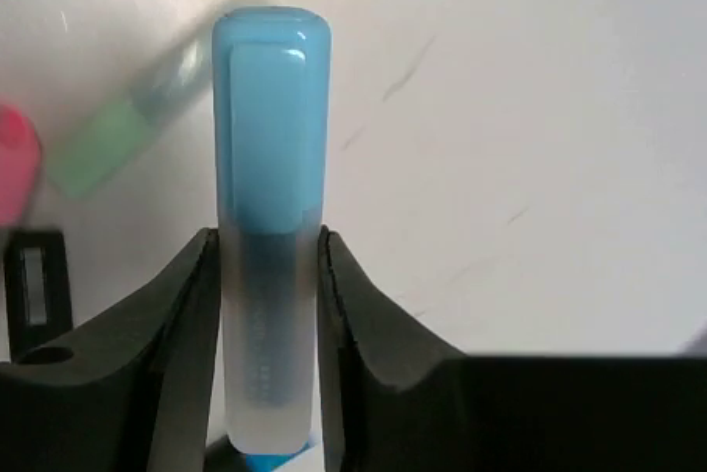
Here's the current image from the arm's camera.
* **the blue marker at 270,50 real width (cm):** 2.2
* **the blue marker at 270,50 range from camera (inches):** 4.8
